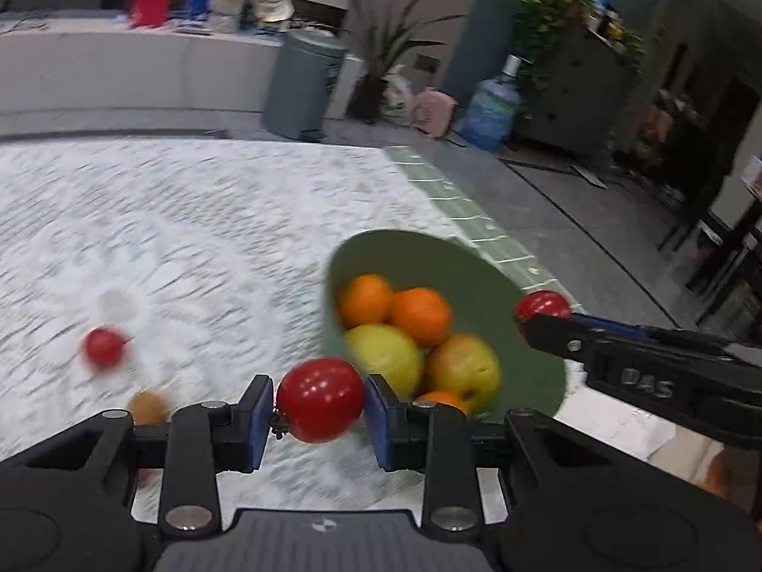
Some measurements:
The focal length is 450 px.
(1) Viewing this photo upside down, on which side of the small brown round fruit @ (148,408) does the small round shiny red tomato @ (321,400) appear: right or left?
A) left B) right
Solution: A
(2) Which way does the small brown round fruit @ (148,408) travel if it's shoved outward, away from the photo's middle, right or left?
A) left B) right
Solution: A
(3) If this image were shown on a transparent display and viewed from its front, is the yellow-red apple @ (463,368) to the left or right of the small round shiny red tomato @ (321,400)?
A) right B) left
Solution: A
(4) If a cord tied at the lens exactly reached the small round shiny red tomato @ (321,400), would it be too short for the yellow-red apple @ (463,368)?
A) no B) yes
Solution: B
